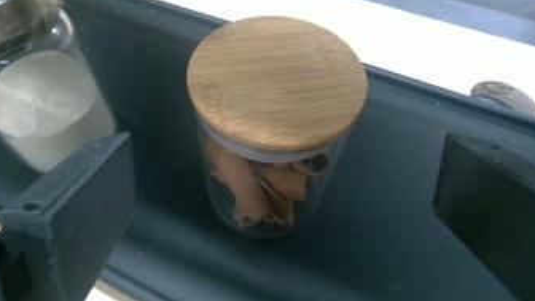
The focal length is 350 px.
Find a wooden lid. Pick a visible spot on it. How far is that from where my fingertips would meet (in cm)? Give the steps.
Where the fingertips would meet: at (281, 144), depth ≈ 11.2 cm
Wooden lid: at (276, 78), depth ≈ 12.9 cm
Ahead = object depth - fingertip depth = 12.9 - 11.2 = 1.7 cm
Right of the fingertips ≈ -0.1 cm
Down from the fingertips ≈ -2.3 cm
Straight-line distance = √(ahead² + right² + down²) = √(1.7² + (-0.1)² + (-2.3)²) = 2.9 cm
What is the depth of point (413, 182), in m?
0.20
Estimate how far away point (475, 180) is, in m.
0.08
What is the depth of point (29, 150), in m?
0.18
